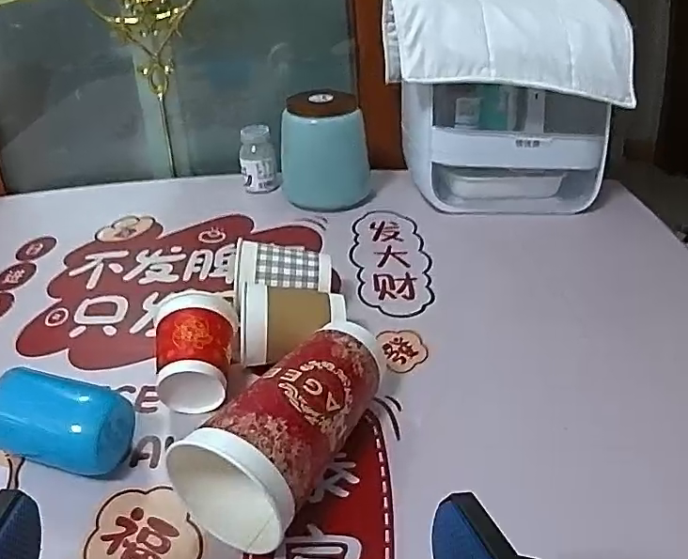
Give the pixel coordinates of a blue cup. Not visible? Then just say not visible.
(61, 422)
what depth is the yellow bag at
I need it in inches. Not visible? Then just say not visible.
not visible
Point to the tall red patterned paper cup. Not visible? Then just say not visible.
(287, 427)
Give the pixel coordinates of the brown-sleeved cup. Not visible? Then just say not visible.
(291, 318)
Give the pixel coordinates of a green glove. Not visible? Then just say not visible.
not visible
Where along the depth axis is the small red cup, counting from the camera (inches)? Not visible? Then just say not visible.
16.7 inches
